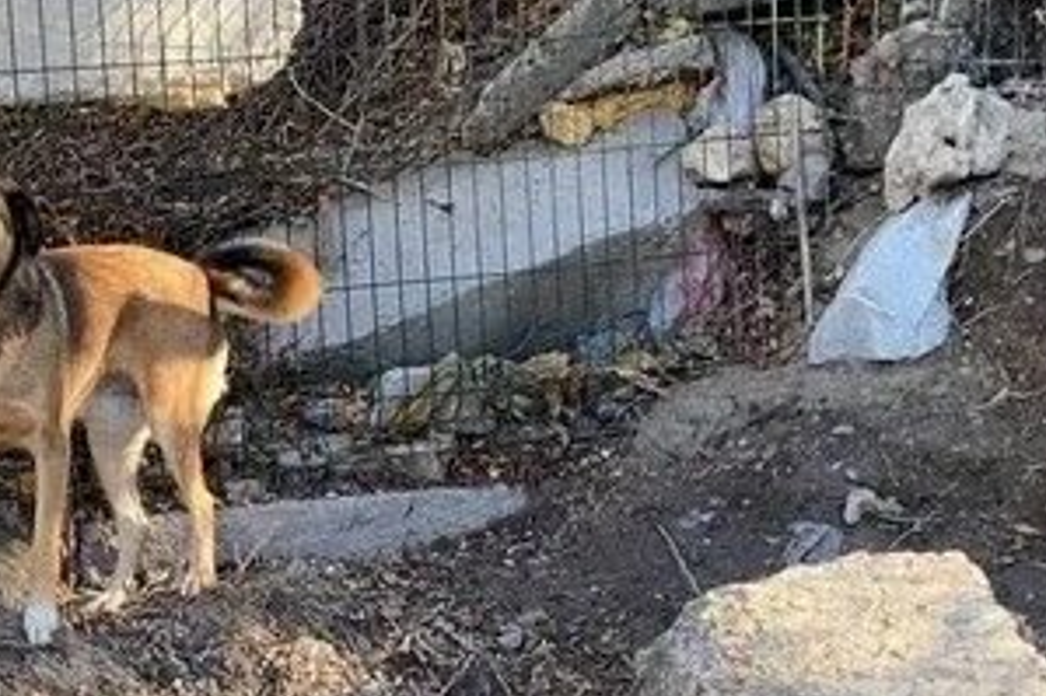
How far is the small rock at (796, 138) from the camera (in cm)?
753.9
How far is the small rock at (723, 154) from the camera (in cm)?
762.5
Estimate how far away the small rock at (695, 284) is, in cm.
764.8
